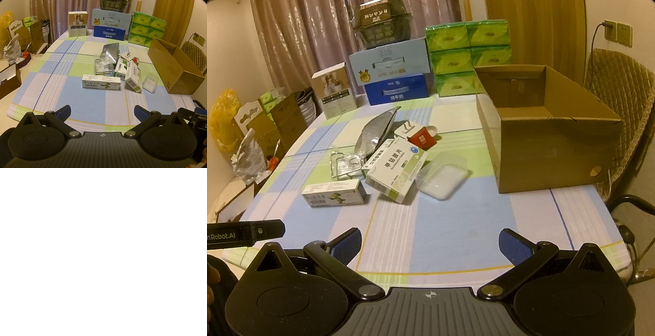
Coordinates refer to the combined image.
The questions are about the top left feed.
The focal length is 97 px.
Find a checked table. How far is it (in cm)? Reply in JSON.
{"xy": [42, 82], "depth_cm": 30.9}
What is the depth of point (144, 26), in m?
0.54
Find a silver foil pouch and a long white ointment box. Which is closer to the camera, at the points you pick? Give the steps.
Silver foil pouch: pixel (110, 53), depth ≈ 42.4 cm
Long white ointment box: pixel (101, 84), depth ≈ 30.8 cm
Comparison: 30.8 < 42.4
Closer: long white ointment box
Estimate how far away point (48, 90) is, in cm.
29.3
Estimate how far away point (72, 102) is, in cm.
27.5
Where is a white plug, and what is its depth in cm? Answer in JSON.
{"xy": [126, 55], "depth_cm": 45.2}
